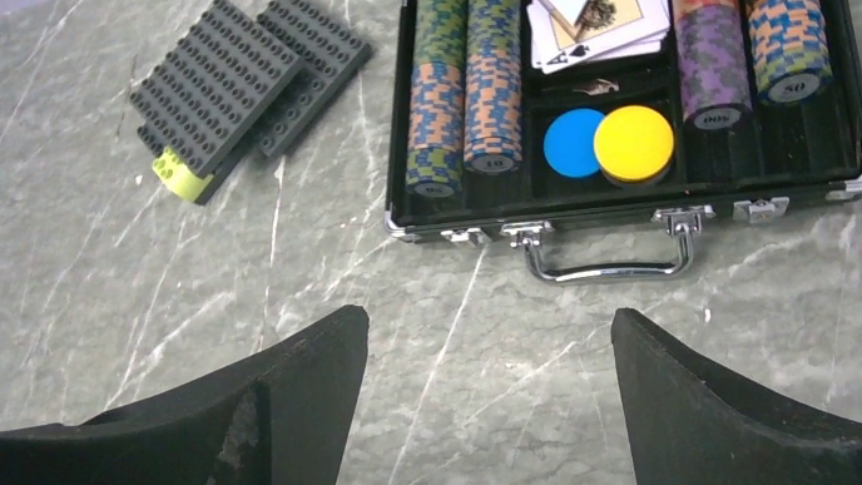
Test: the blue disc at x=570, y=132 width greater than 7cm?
no
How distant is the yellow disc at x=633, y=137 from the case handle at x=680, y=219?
6.8cm
